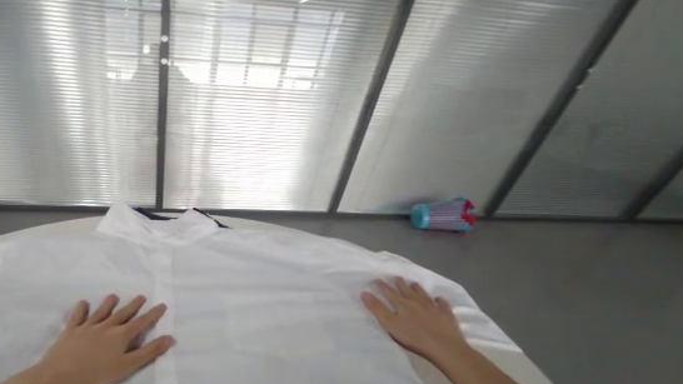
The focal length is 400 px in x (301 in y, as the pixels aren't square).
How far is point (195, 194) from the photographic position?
3.25 m

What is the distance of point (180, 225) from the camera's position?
59.1 centimetres

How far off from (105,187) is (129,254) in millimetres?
5074

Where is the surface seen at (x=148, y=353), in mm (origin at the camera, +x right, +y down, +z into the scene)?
(-184, 214, 341)

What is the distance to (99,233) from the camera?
506 millimetres

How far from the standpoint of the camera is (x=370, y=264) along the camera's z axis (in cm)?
62.9

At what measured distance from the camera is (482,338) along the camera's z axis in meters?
0.54

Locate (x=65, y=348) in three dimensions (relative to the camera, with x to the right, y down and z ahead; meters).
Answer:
(-0.251, 0.195, 0.298)

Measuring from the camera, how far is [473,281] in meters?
2.65

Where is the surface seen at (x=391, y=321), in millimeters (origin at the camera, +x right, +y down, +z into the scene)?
(58, 204, 498)

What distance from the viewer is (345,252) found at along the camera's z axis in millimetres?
638

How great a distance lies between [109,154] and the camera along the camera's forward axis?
4.87 m

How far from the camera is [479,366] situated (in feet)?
1.46
